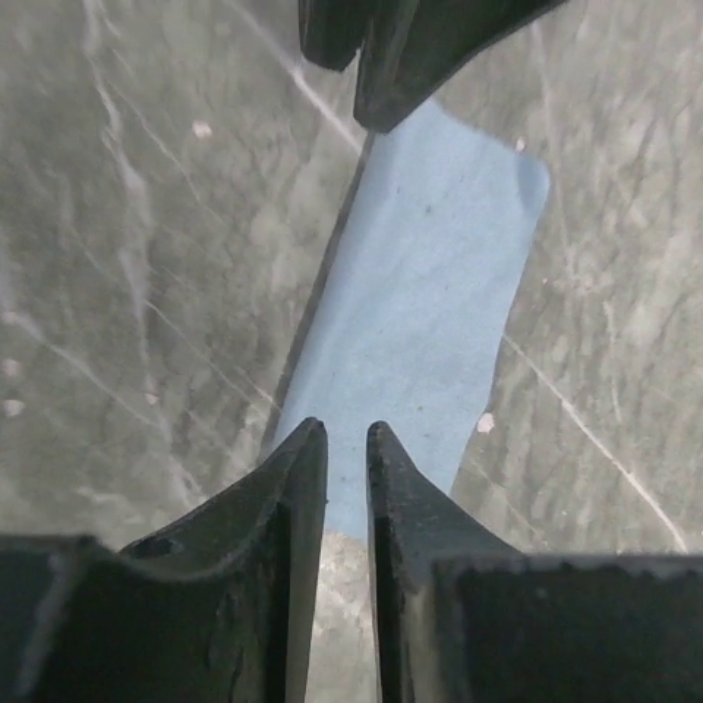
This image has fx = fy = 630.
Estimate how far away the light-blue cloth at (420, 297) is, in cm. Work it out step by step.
Real size ≈ 14.0 cm
Endpoints: (341, 532), (477, 131)
Size in the image = √((477 - 341)² + (532 - 131)²) = 423 px
Depth = focal length × real size / size in the image = 630 × 14.0 / 423 = 20.9 cm
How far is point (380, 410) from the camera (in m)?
0.204
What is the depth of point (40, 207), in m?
0.170
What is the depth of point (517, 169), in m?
0.218
